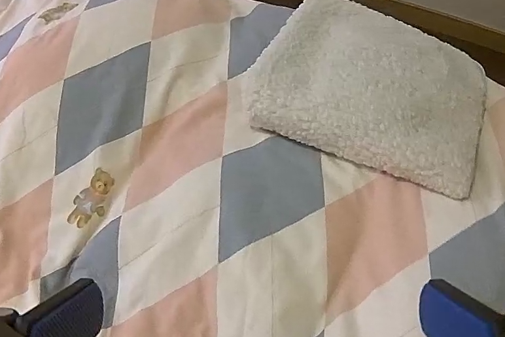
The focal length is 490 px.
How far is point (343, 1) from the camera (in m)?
0.683
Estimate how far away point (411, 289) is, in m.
0.469
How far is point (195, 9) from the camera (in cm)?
75.0
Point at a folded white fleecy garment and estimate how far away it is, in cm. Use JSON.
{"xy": [370, 104], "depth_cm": 55.7}
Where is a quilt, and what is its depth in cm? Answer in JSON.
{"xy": [23, 139], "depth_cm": 61.9}
